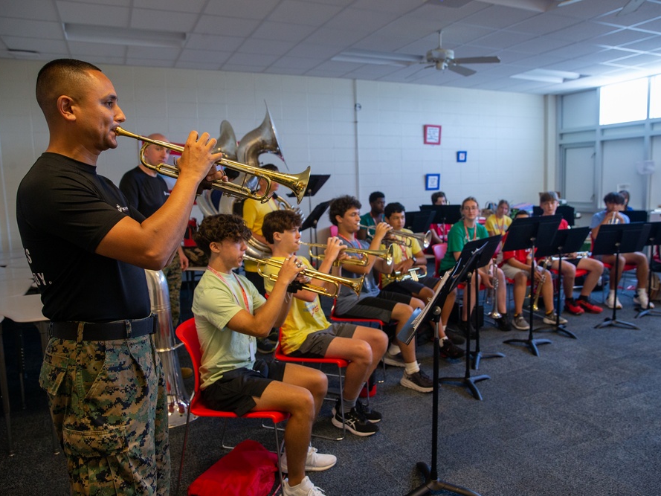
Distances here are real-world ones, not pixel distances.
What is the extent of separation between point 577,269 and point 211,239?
456 cm

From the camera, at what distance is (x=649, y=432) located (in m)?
2.74

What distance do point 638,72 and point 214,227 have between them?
8401 millimetres

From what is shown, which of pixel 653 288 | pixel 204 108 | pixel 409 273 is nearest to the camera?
pixel 409 273

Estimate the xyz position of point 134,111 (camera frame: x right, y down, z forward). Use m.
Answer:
(-2.62, -1.82, 6.40)

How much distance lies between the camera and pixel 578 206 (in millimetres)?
9643

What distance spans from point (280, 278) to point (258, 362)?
1.87 ft

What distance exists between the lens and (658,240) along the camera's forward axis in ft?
16.9

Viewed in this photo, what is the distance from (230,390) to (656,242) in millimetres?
5055

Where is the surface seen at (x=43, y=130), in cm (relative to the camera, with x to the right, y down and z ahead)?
(-363, -149, 608)

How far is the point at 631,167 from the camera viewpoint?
8642 mm

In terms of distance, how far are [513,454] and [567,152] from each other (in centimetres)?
878

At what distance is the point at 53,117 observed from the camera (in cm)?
134

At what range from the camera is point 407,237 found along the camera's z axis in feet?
14.1

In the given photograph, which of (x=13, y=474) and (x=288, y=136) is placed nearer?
(x=13, y=474)

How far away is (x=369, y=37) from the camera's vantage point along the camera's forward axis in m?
5.49

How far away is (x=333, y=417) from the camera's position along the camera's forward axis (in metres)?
2.97

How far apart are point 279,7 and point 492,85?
5304 mm

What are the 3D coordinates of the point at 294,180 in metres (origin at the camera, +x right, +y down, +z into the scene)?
(-0.16, -0.31, 2.18)

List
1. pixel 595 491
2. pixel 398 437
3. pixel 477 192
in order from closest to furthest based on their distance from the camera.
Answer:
pixel 595 491 → pixel 398 437 → pixel 477 192

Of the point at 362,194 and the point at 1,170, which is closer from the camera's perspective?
the point at 1,170

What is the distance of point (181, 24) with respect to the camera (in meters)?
4.84

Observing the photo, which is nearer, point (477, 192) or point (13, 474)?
point (13, 474)
